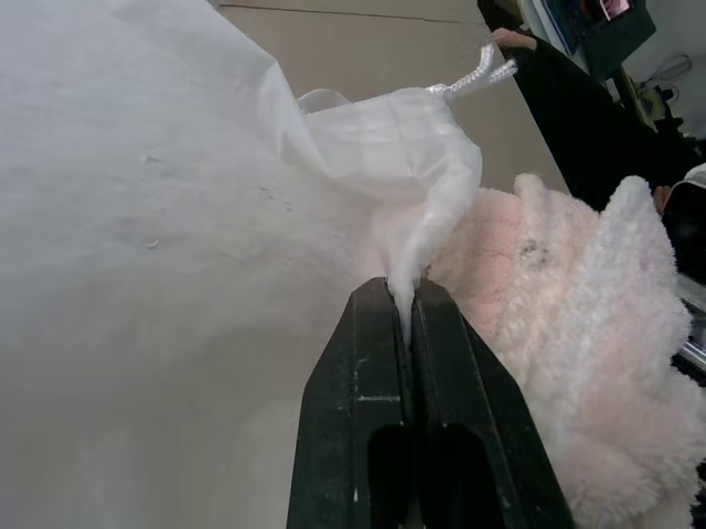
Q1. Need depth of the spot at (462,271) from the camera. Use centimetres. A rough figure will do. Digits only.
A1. 10

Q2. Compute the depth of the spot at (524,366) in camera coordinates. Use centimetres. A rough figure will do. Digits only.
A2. 9

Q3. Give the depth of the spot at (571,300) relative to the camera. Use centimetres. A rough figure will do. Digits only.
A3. 9

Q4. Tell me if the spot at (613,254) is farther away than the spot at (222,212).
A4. no

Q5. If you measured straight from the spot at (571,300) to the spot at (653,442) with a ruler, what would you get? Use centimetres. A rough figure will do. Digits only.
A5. 3

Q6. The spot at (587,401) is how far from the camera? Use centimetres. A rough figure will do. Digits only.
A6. 8

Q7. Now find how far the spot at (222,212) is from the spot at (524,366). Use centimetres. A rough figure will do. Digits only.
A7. 8

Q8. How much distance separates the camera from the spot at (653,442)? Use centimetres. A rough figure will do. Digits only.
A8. 7

